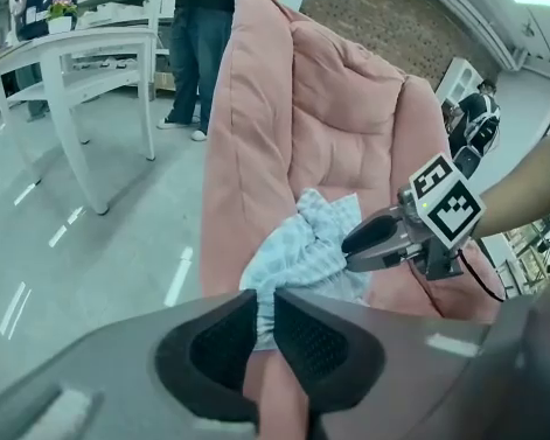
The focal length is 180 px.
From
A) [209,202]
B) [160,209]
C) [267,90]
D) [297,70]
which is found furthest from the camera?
[160,209]

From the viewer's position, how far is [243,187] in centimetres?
15.9

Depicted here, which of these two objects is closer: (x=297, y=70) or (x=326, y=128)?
(x=297, y=70)

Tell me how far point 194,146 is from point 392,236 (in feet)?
4.547

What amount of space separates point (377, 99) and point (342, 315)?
50.1 cm

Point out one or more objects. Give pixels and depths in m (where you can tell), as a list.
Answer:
- white table (82,51)
- pink quilt (335,103): 0.334 m
- cloth (307,256)

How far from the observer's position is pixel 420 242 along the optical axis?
18.3 cm

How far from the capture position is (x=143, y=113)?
73.4 centimetres

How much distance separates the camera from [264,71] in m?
0.182

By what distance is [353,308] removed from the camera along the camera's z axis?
3.25 inches

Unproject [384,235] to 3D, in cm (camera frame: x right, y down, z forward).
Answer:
(17.5, 2.7, 26.1)

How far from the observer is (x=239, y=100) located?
0.548ft

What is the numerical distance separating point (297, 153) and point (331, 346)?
0.333m

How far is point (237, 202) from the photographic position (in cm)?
15.4

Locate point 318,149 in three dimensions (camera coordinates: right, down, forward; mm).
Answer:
(96, -152, 363)

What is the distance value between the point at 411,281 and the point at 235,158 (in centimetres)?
52.1

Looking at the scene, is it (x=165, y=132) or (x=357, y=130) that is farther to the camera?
(x=165, y=132)

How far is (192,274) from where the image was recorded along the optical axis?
671mm
